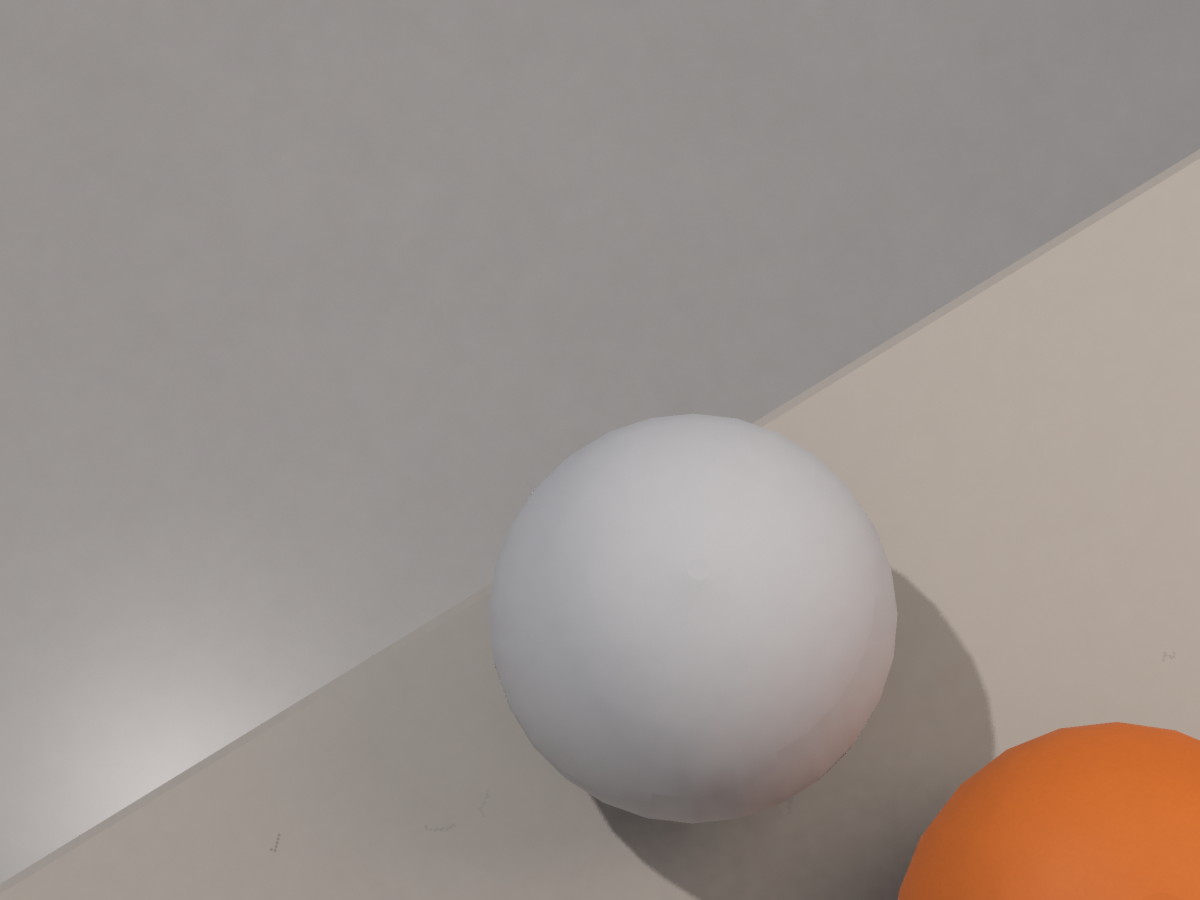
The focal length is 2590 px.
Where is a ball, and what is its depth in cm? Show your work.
Location: (692, 618)
Endpoints: (549, 475), (836, 762)
Apparent size = sqrt((836 - 549)^2 + (762 - 475)^2) = 406 px
Real size ≈ 6.5 cm
Distance = focal length * real size / apparent size = 2590 * 6.5 / 406 = 41.5 cm
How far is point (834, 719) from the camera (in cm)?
40.5
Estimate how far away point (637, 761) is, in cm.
40.2
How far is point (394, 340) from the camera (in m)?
1.273
